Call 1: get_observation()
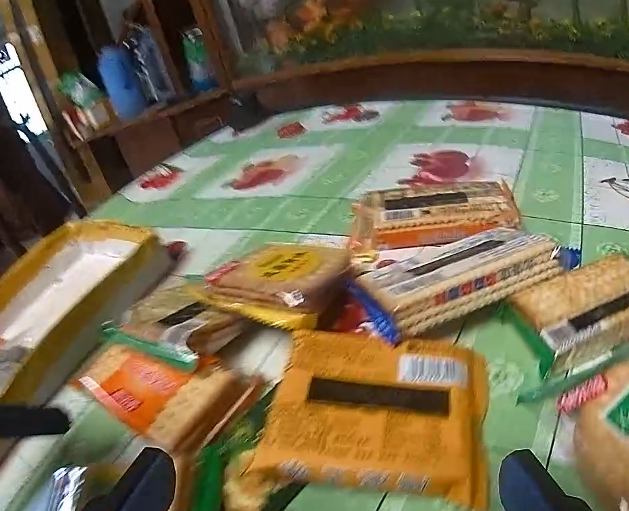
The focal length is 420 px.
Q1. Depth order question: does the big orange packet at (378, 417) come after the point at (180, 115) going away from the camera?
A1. No.

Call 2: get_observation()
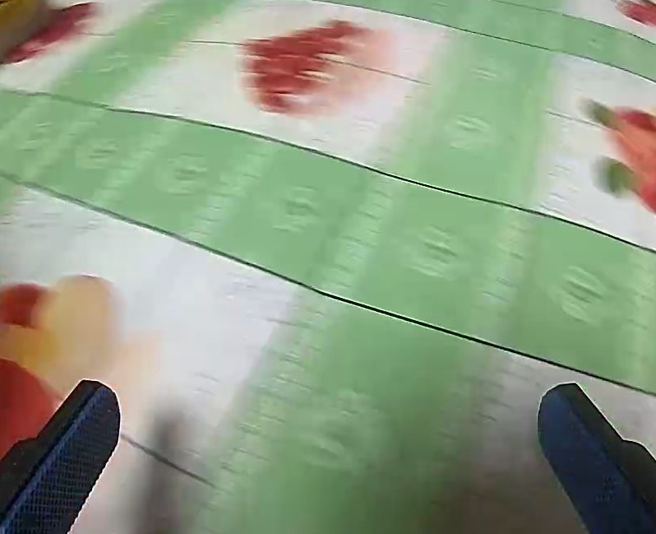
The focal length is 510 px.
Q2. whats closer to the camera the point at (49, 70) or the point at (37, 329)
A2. The point at (37, 329).

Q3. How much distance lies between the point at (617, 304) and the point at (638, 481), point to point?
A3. 10.0 centimeters.

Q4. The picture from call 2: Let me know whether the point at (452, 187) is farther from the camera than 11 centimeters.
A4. Yes.

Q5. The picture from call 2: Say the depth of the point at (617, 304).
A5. 15.2 centimeters.

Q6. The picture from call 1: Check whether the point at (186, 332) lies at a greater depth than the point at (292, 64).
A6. No.

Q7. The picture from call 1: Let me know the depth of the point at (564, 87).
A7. 94.2 centimeters.

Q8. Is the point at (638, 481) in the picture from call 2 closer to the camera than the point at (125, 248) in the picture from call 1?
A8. Yes.

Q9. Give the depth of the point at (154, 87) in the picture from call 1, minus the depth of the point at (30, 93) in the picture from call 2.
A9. 143.5 centimeters.

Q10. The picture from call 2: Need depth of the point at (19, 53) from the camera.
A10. 28.8 centimeters.

